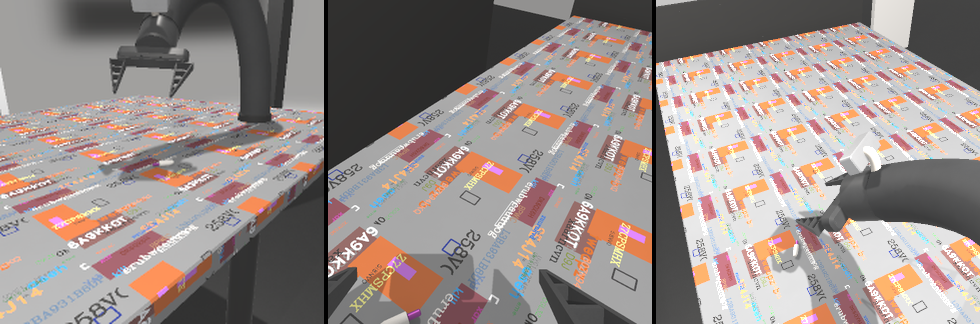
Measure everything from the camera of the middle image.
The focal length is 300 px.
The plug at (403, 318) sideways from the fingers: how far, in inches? 1.6 in to the left, approximately.
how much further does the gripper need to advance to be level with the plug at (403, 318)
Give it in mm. About 79 mm, forward only.
